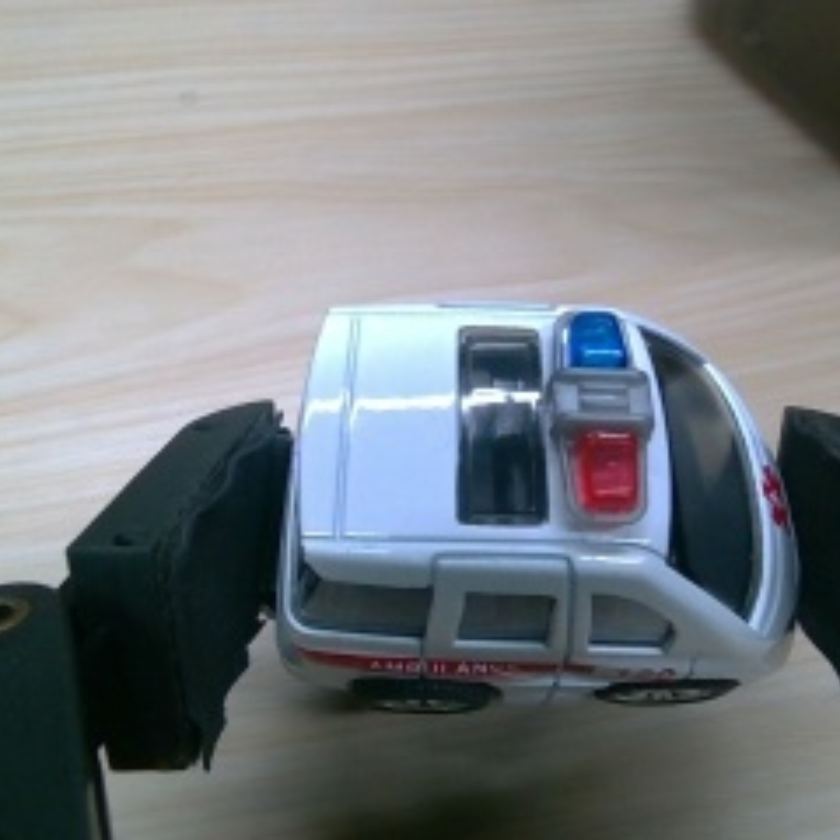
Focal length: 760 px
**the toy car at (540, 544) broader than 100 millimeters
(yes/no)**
No

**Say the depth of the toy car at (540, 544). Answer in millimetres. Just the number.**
69

